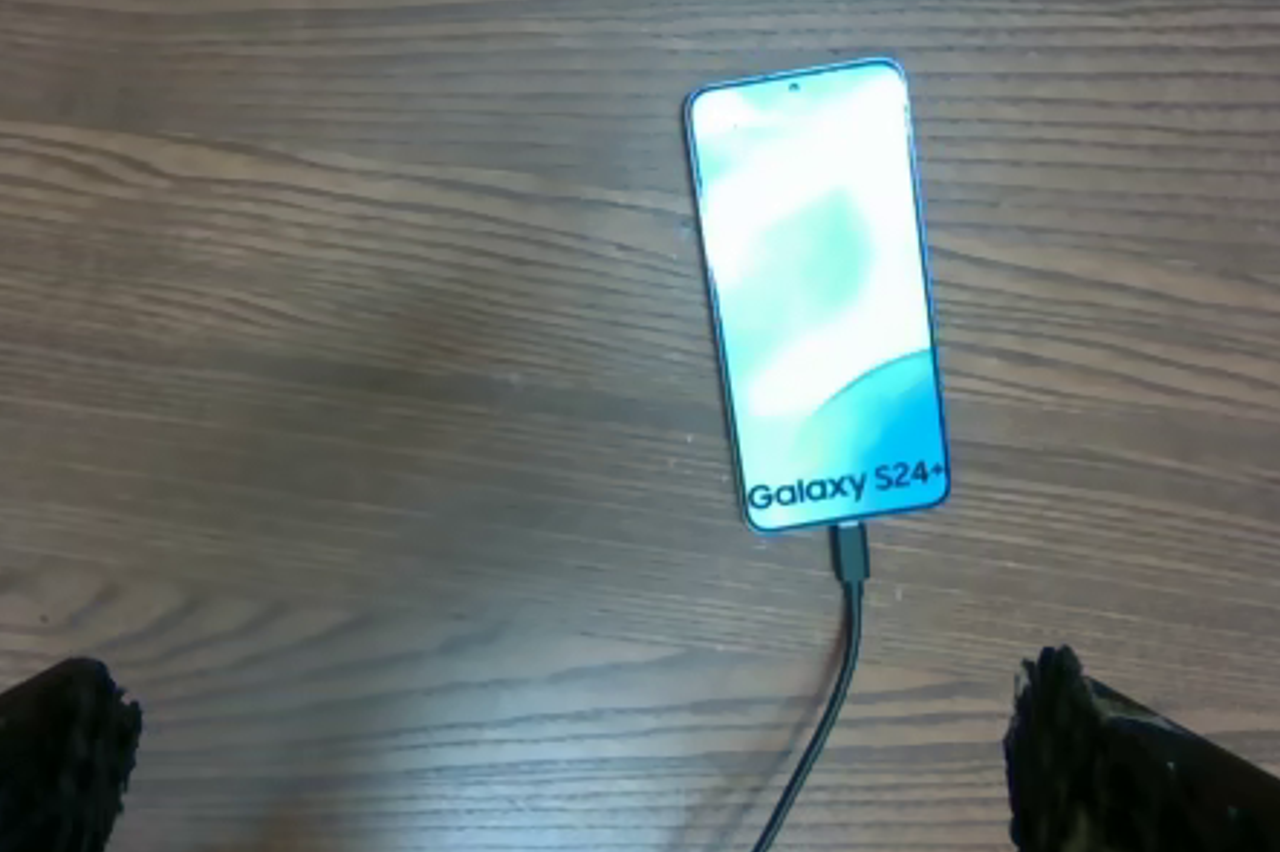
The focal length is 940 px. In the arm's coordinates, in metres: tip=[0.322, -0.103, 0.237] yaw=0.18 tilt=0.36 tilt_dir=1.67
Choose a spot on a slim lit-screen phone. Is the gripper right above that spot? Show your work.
Slim lit-screen phone: at (813, 296)
Spot straight below the gripper: (560, 412)
Offset right in the image ≈ 0.087 m
Offset up in the image ≈ 0.043 m
Image right, in the arm's axes = (cos(yaw), sin(yaw)) = (cos(0.18), sin(0.18)) = (0.984, 0.179)
Image up, in the arm's axes = (-sin(yaw), cos(yaw)) = (-0.179, 0.984)
Move = offset right × image right + offset up × image up = 0.087 × (0.984, 0.179) + 0.043 × (-0.179, 0.984) = (0.078, 0.058) m
New position = tip + move = (0.322, -0.103) + (0.078, 0.058) = (0.400, -0.045) m
Distance to move = √(0.078² + 0.058²) = 0.097 m
Lined up (within 0.02 m)? 0.097 ≥ 0.02, so no
